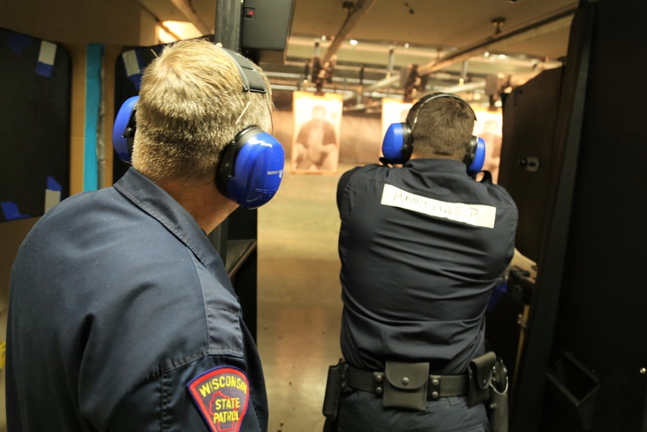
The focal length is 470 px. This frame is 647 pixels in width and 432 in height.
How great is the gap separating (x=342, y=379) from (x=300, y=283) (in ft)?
11.1

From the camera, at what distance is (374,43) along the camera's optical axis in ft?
16.6

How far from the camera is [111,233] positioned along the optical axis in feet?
2.12

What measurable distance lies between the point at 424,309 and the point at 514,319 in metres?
1.07

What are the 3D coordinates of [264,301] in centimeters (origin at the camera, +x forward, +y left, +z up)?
(445, 55, -80)

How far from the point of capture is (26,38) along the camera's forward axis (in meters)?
1.89

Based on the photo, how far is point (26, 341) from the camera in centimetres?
66

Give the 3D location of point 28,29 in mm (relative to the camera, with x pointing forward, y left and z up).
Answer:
(2301, 1453, 919)

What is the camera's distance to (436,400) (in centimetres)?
152

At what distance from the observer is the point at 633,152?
1.42 m

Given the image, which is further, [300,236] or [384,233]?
[300,236]

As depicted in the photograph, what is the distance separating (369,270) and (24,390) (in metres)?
1.06

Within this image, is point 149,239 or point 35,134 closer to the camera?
point 149,239

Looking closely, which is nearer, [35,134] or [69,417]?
[69,417]

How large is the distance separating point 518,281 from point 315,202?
18.4 ft

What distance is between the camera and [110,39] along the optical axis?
9.68 ft

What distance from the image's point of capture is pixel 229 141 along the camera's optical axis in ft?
2.48

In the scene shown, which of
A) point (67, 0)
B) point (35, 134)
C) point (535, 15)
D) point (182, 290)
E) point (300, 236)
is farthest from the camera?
point (300, 236)

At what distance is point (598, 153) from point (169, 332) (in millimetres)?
1543

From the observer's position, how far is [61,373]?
620 millimetres

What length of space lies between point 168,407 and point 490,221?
1.22 m

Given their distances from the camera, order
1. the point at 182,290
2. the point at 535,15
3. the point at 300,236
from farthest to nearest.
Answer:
the point at 300,236, the point at 535,15, the point at 182,290

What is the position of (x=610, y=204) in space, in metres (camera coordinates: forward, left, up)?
(1.51, -0.91, 0.04)
